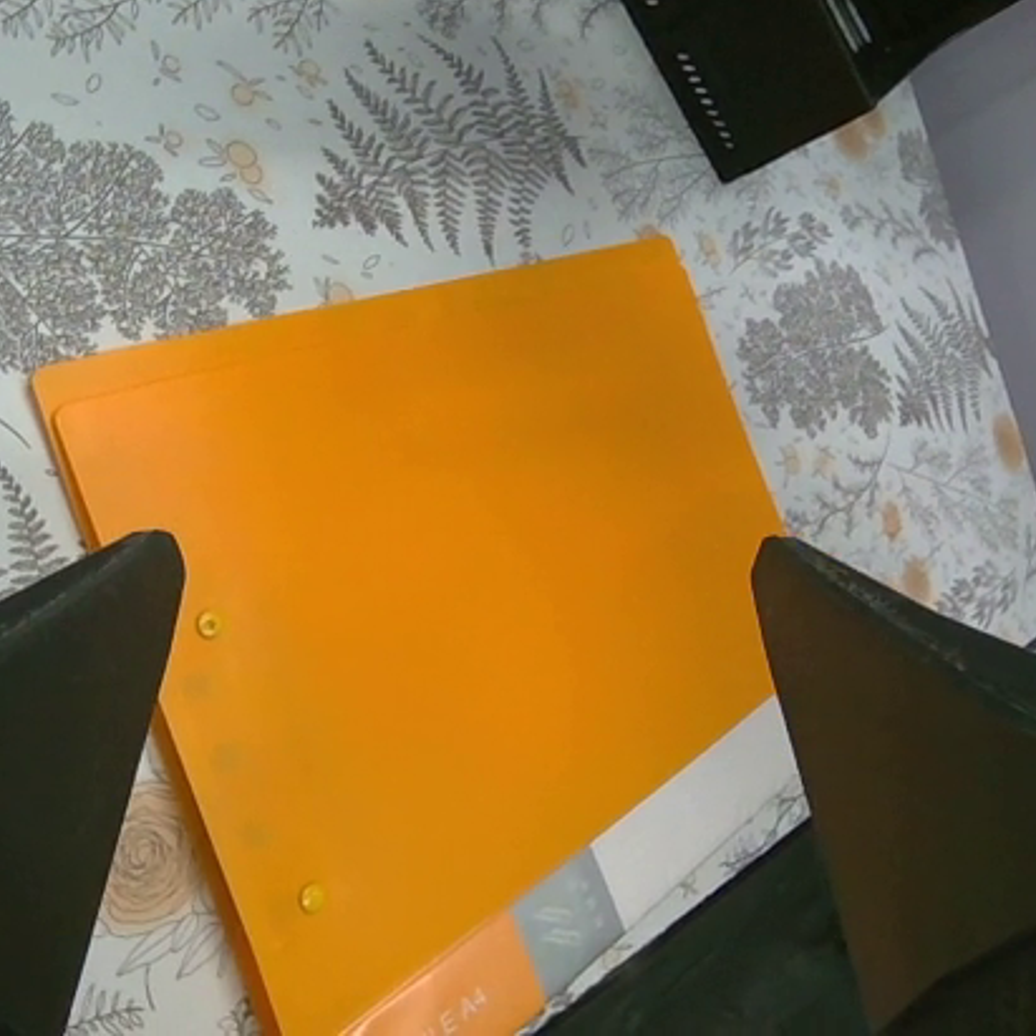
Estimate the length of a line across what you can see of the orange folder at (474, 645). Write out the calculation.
Physical size ≈ 21.3 cm
Edges: (350, 306), (556, 866)
Size in the image = √((556 − 350)² + (866 − 306)²) = 597 px
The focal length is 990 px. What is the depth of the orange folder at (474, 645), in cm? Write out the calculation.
Distance = focal length × physical size ÷ size in the image = 990 × 21.3 ÷ 597 = 35.3 cm
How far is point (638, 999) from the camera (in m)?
0.375
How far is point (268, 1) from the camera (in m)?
0.368
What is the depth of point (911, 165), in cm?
66.9
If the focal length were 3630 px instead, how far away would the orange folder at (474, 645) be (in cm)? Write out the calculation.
Distance = focal length × physical size ÷ size in the image = 3630 × 21.3 ÷ 597 = 129.5 cm
